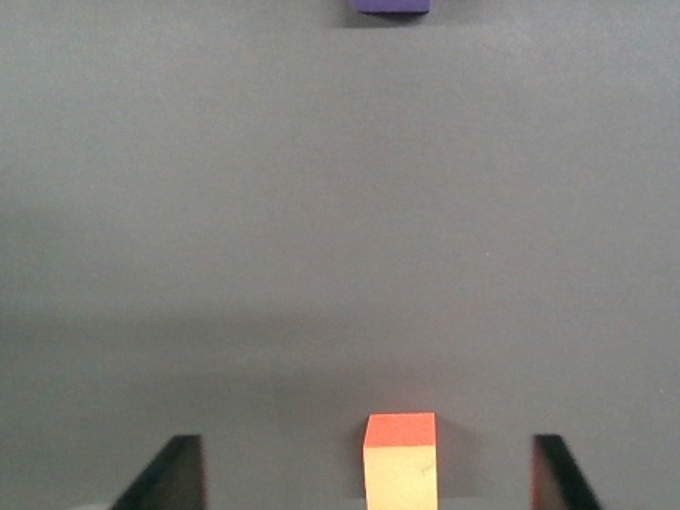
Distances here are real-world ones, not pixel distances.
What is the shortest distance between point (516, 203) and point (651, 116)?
0.424ft

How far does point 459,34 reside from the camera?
477 millimetres

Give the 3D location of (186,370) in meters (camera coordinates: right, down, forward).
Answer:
(-0.142, 0.107, 0.572)

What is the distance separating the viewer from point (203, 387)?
1.880 feet

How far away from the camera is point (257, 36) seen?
1.650ft

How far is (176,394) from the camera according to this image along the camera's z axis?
579mm

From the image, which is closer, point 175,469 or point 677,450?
point 175,469

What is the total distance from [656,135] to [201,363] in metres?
0.447

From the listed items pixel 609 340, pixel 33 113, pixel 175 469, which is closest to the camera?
pixel 175 469

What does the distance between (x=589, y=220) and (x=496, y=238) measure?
0.080 metres

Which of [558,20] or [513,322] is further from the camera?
[513,322]

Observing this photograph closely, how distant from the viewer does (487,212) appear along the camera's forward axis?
0.502m

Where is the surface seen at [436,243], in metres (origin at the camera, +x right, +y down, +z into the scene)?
(0.084, -0.010, 0.513)

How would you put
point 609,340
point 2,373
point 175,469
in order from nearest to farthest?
point 175,469
point 609,340
point 2,373

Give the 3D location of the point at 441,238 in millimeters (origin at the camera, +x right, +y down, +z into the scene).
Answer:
(88, -14, 512)

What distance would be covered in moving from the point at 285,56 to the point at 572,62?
23.7 centimetres

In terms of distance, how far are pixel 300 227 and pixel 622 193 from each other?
0.276m

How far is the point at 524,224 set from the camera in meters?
0.499

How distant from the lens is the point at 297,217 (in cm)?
52.7

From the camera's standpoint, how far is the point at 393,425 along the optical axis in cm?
52.8

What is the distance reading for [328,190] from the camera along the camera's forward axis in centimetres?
51.9

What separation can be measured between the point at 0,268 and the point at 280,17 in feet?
1.135

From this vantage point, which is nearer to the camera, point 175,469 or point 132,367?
point 175,469
